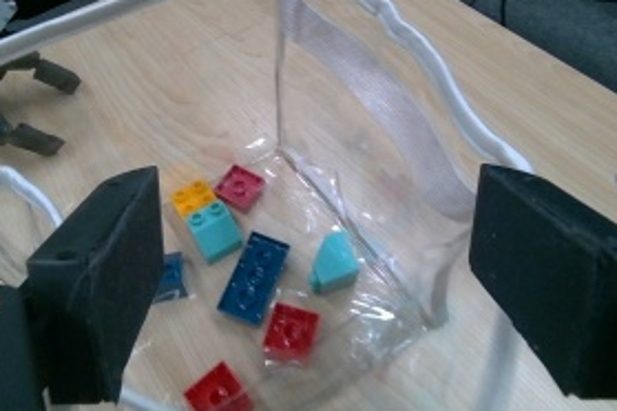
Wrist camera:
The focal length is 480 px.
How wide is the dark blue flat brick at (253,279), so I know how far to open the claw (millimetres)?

Probably around 31 millimetres.

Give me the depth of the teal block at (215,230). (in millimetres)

That's 361 millimetres.

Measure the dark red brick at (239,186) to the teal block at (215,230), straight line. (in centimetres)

roughly 5.4 centimetres

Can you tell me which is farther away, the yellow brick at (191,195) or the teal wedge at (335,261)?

I'd go with the yellow brick.

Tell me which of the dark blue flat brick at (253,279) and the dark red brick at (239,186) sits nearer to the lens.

The dark blue flat brick, I think.

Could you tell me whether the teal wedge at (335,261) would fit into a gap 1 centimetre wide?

no

